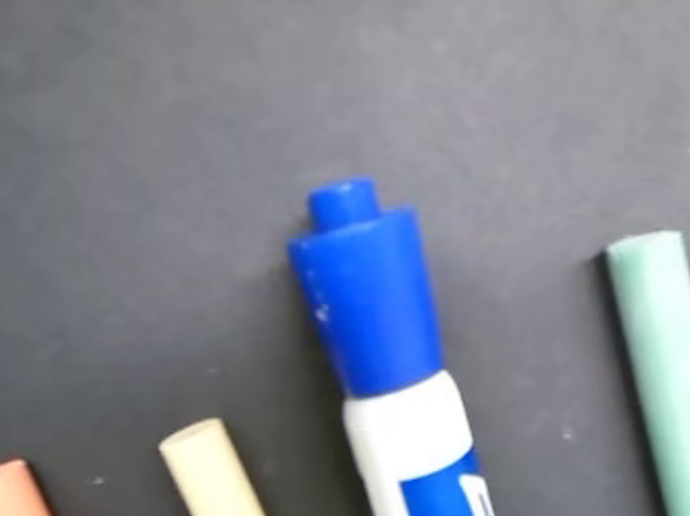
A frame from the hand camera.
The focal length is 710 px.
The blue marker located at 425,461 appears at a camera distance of 9.1 cm.
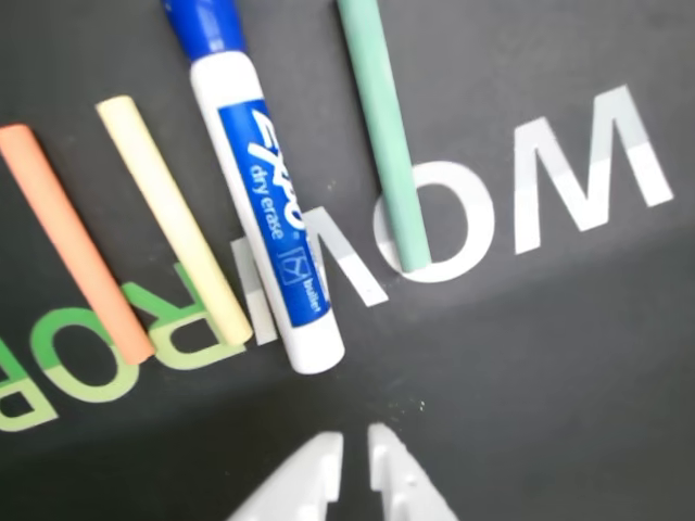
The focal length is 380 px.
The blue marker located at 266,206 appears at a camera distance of 10.2 cm.
